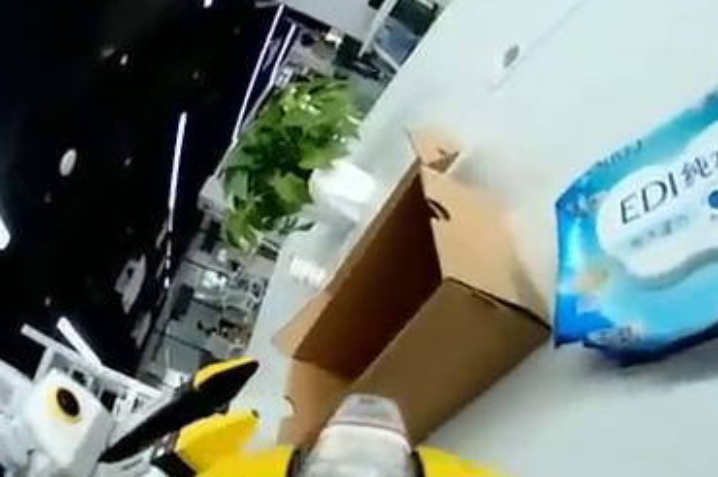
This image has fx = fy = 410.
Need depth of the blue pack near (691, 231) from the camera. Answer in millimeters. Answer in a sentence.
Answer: The estimated depth of the blue pack near (691, 231) from the camera is 131 mm.
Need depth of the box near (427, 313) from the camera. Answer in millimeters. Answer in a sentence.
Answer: The estimated depth of the box near (427, 313) from the camera is 232 mm.
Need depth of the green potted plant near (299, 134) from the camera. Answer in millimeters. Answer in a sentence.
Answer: The estimated depth of the green potted plant near (299, 134) from the camera is 728 mm.
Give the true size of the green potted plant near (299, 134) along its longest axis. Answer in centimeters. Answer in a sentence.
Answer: The estimated length of the green potted plant near (299, 134) is 39.5 cm.
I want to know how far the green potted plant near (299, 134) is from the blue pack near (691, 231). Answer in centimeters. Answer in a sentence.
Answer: Between the green potted plant near (299, 134) and the blue pack near (691, 231), the distance is 68.1 cm.
